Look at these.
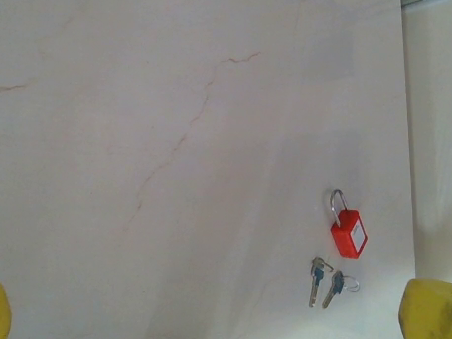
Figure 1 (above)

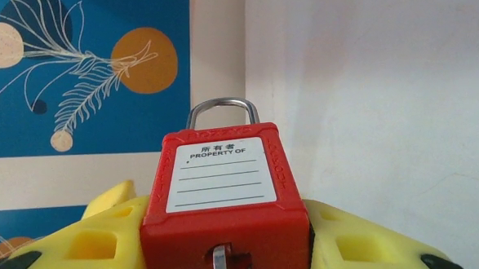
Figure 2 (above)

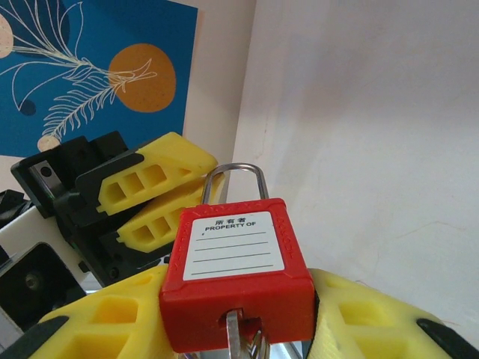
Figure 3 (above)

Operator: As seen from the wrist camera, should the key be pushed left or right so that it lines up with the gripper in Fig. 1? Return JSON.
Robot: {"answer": "left"}
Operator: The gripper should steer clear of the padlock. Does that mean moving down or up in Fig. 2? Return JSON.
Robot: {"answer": "down"}
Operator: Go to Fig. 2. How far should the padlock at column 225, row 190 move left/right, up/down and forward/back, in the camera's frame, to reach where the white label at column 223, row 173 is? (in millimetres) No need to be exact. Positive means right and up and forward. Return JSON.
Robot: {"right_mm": 0, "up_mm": 3, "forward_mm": 6}
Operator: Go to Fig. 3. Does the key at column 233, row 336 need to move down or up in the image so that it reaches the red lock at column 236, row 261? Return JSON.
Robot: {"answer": "up"}
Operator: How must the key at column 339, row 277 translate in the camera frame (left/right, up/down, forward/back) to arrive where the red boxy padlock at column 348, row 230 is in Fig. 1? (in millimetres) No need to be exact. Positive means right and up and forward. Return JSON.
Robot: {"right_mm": 5, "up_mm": 59, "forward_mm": -15}
